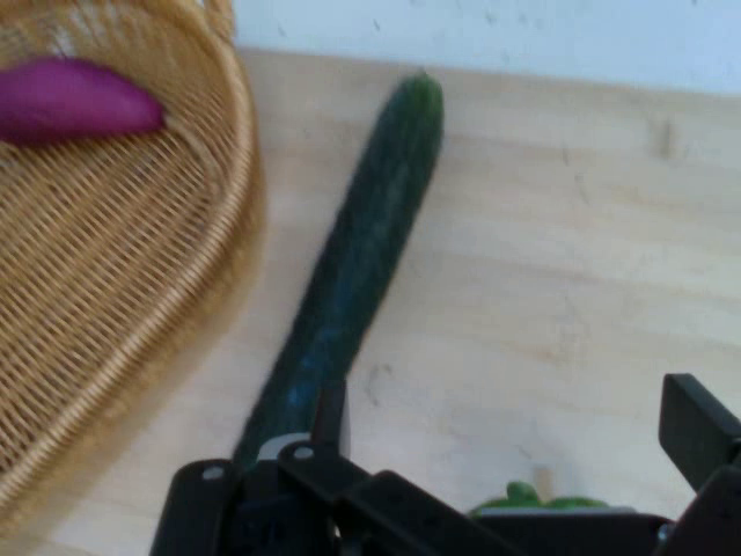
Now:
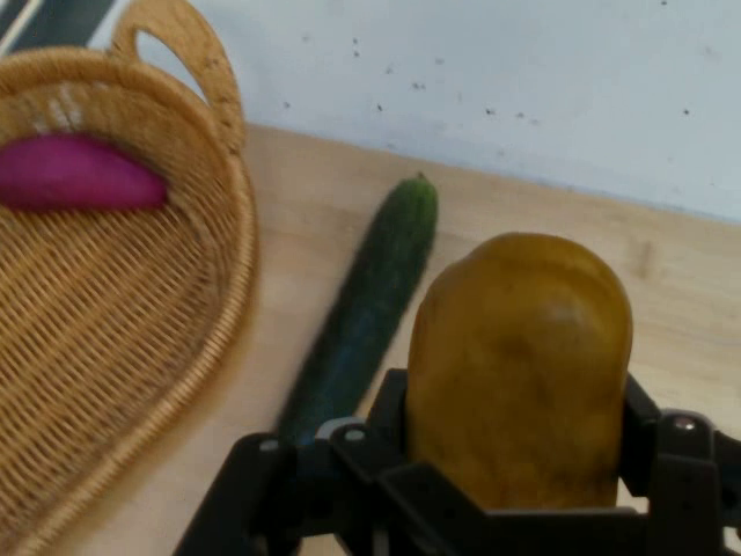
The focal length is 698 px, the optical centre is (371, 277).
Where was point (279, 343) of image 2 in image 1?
[289, 258]
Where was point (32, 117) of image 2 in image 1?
[24, 49]
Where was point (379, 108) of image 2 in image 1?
[376, 25]
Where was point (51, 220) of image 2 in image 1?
[50, 157]
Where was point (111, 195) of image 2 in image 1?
[107, 119]
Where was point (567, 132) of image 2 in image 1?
[574, 26]
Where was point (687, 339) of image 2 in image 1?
[716, 213]
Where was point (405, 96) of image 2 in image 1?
[403, 9]
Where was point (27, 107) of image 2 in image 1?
[18, 38]
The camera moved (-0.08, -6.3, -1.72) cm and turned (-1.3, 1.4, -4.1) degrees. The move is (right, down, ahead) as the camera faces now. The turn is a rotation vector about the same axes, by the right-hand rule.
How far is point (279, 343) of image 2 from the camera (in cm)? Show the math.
Match in image 1: (289, 258)
Lens distortion: small
With the camera's turn undone = (289, 258) rotated by (1.3, -1.4, 4.1) degrees = (274, 236)
Parallax in y = 236 - 343 = -107 px
Pixels from centre = 236 - 277 = -41 px
Depth = (focal length * move down - pixels from centre * move ahead) / parallax = (698 * (-6.3) - (-41) * (-1.72)) / (-107) = (-4397.4 - 70.52) / (-107) = -4467.92 / (-107) = 41.8 cm
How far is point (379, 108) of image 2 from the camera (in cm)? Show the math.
Match in image 1: (376, 25)
Lens distortion: small
With the camera's turn undone = (376, 25) rotated by (1.3, -1.4, 4.1) degrees = (378, 7)
Parallax in y = 7 - 108 = -101 px
Pixels from centre = 7 - 277 = -270 px
Depth = (focal length * move down - pixels from centre * move ahead) / parallax = (698 * (-6.3) - (-270) * (-1.72)) / (-101) = (-4397.4 - 464.4) / (-101) = -4861.8 / (-101) = 48.1 cm
